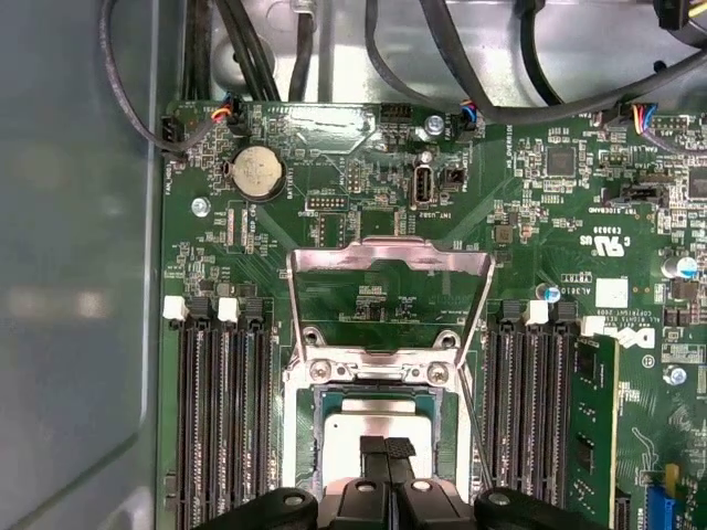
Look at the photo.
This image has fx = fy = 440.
how far away is the spot at pixel <380, 274> from the camera in this shot
A rough figure will do. Answer in a sentence. Answer: I'd say 18cm.
Compute the norm of the vector from the spot at pixel <600, 240> to the thin silvery windowed cpu cover at pixel <387, 262>. A rough figure will do. Tell me briefly. Answer: Roughly 9cm in a straight line.
Distance of the thin silvery windowed cpu cover at pixel <387, 262> from the lens? A rough figure will do. Tell me briefly. Answer: 18cm.
Depth of the spot at pixel <586, 213> minus depth of the spot at pixel <417, 507>? A rough figure will do. Answer in a sentence. Answer: The spot at pixel <586, 213> sits 8cm further back.
The spot at pixel <363, 160> — depth? A rough figure will do. Tell me briefly. Answer: Around 18cm.
